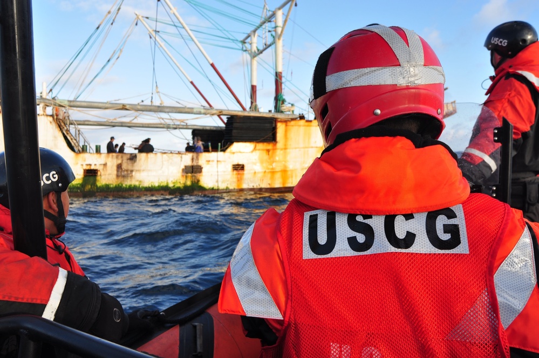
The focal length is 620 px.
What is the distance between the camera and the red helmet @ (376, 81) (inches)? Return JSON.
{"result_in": 43.3}
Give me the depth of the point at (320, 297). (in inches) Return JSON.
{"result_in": 37.4}
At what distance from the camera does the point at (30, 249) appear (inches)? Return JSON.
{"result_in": 44.6}
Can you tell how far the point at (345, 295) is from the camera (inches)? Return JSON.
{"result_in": 37.1}
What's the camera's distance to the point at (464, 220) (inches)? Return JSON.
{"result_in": 37.0}
